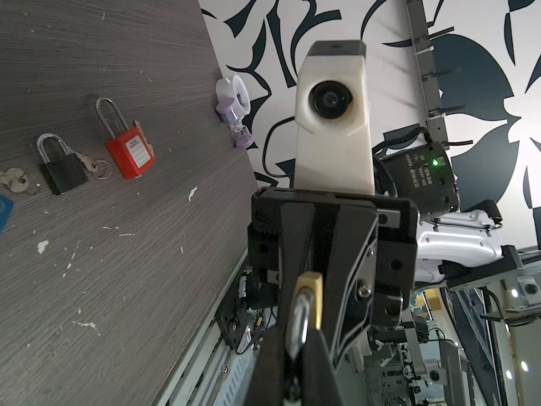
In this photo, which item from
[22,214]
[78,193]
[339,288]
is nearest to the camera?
[339,288]

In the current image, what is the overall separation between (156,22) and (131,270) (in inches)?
14.39

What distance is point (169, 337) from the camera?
0.391 metres

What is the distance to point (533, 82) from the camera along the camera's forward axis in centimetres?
60.6

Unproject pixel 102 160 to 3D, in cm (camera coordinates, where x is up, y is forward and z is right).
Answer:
(4.4, 34.0, -18.1)

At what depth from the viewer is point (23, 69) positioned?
277 millimetres

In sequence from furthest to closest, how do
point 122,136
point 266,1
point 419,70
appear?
point 266,1 > point 419,70 > point 122,136

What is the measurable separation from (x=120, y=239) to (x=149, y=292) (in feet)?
0.230

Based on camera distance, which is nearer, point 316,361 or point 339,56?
point 316,361

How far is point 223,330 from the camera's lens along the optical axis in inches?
19.26

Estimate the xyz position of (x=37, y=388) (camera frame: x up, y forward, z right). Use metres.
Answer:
(-0.129, 0.254, -0.174)

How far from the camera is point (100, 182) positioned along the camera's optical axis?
0.335 m

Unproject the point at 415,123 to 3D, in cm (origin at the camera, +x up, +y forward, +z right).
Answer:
(17.8, 69.4, 34.6)

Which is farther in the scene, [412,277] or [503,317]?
[503,317]

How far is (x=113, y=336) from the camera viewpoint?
1.052 feet

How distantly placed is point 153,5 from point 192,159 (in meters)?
0.240

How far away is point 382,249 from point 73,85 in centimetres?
33.8

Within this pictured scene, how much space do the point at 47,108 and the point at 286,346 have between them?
0.319m

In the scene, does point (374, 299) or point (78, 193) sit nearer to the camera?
point (374, 299)

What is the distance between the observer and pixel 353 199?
7.06 inches

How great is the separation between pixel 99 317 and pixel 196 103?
0.368 metres

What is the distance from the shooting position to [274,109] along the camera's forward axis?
0.759 metres

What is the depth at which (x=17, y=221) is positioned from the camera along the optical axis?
25.7 centimetres
